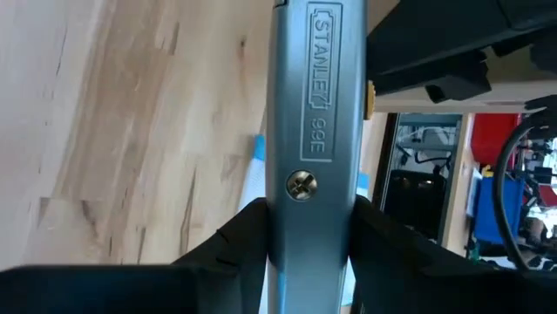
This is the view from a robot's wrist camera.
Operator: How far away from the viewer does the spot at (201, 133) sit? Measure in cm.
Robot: 26.4 cm.
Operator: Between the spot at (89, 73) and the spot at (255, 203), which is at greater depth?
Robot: The spot at (89, 73).
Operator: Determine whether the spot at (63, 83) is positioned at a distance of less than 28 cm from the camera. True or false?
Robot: True.
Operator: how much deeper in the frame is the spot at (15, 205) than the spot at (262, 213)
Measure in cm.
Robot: 8.1 cm.
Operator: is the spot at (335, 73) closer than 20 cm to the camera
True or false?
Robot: True.
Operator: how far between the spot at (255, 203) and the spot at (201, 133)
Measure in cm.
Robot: 18.4 cm.
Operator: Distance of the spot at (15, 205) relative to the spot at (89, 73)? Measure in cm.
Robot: 9.4 cm.
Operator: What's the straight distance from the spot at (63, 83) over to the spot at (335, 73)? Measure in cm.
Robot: 18.5 cm.
